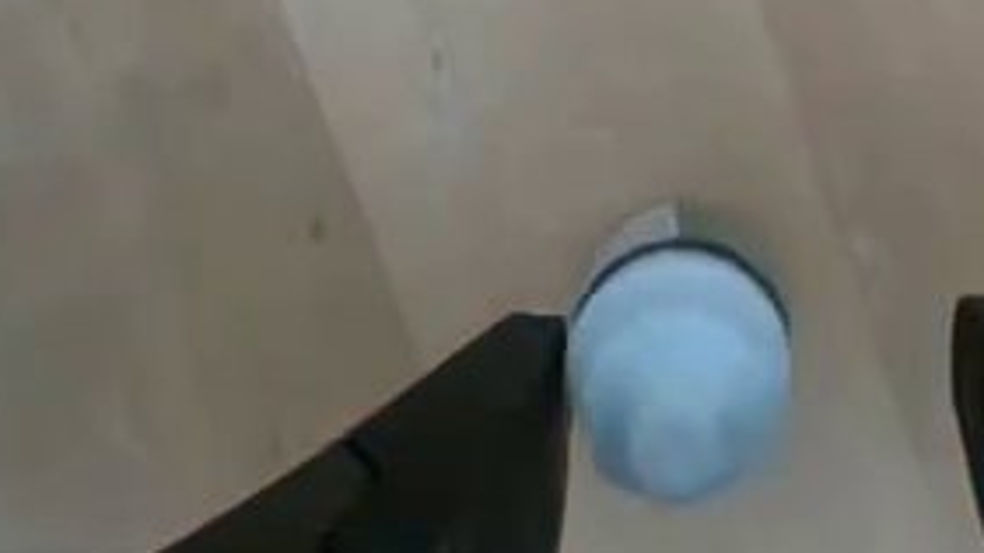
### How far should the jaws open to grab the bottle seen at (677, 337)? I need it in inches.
about 0.7 inches

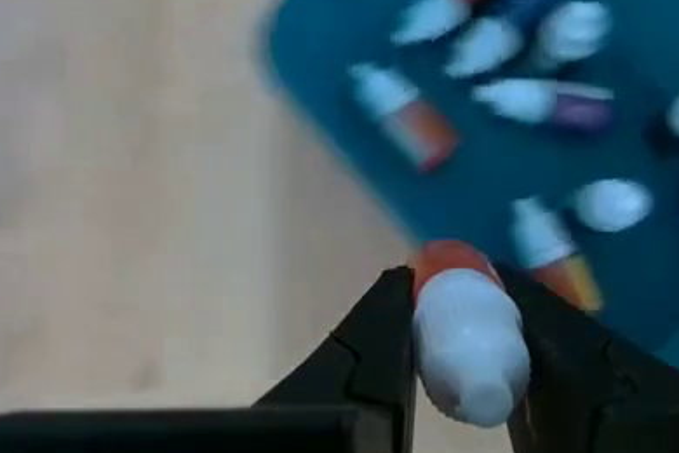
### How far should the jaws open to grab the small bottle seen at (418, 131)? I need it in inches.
about 0.8 inches

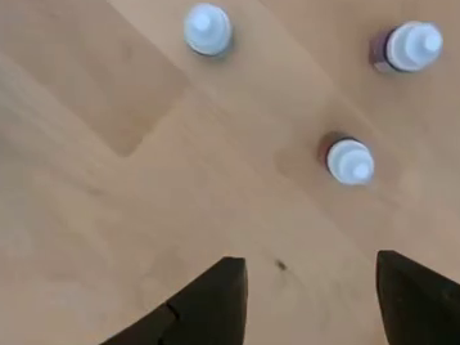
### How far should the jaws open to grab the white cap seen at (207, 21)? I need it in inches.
about 0.7 inches

